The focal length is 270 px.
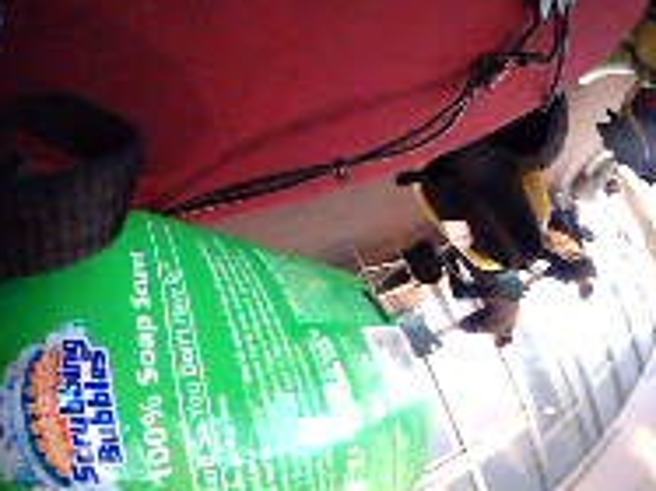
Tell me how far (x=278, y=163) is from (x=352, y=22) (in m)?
0.09

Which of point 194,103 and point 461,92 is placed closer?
point 194,103

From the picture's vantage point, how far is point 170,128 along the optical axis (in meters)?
0.12

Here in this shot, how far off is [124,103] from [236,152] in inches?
2.63

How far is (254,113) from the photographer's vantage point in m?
0.13

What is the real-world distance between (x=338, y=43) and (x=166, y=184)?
12.2 centimetres

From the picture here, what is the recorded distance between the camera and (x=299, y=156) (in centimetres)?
17.1

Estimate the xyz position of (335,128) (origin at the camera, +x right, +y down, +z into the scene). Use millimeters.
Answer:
(5, -73, 162)

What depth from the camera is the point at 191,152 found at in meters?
0.13

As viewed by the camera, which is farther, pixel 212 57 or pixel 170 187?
pixel 170 187

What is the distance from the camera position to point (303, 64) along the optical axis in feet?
0.39

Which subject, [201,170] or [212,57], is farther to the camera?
[201,170]

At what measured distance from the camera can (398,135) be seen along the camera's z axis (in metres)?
0.19

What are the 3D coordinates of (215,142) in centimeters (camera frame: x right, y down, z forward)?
(-6.0, -5.7, 13.4)

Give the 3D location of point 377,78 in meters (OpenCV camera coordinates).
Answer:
(0.029, -0.095, 0.140)

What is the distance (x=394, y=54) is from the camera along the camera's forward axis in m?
0.13

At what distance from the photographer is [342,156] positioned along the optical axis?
18.8 cm

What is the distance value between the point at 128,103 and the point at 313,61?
0.292 ft

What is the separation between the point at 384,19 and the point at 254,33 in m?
0.06

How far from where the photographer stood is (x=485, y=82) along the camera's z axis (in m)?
0.16

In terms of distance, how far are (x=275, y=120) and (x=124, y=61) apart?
0.08 m
